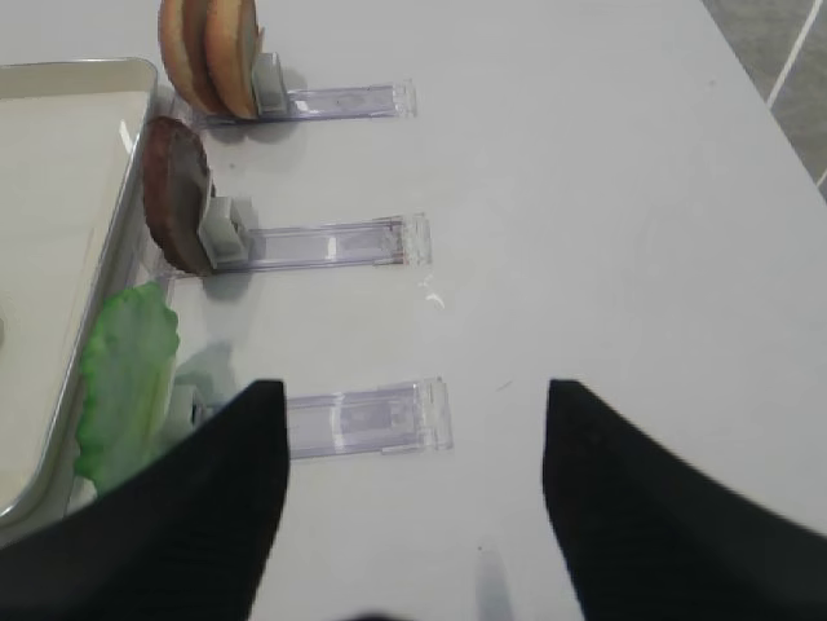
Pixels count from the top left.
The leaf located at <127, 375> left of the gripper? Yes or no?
yes

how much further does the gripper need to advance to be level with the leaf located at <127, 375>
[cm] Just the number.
13.4

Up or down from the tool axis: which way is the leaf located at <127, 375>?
down

